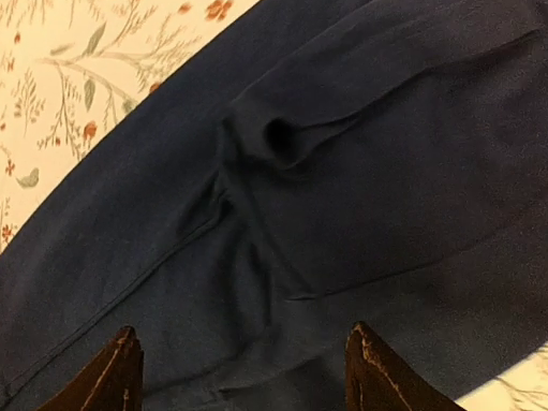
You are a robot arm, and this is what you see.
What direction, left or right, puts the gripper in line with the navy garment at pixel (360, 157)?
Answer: right
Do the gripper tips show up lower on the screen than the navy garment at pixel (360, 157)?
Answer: yes
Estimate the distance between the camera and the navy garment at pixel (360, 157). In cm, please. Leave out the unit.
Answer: 15.1
